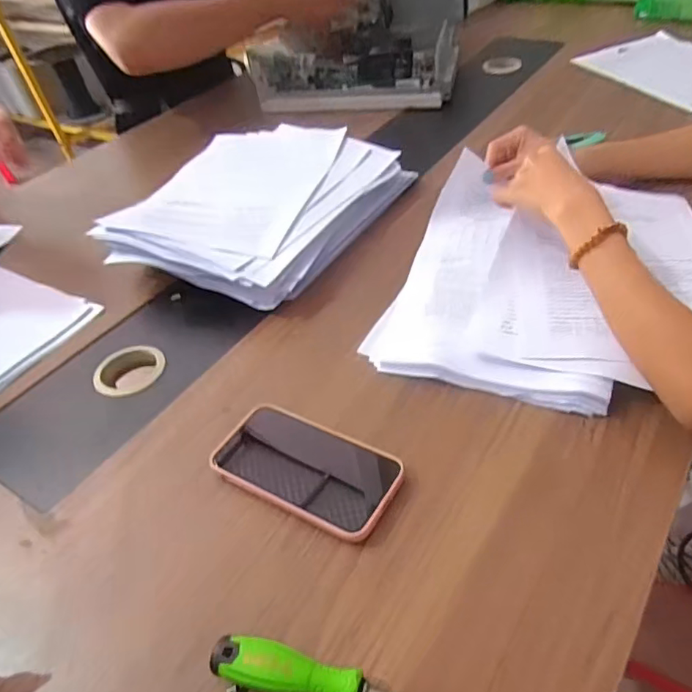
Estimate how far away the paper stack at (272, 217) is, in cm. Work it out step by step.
Opposite edges: (88, 233), (416, 174)
True size ≈ 42.6 cm
Apparent size = √((416 − 88)² + (233 − 174)²) = 333 px
Focal length ≈ 540 px
Depth = focal length × true size ÷ apparent size = 540 × 42.6 ÷ 333 = 69.1 cm
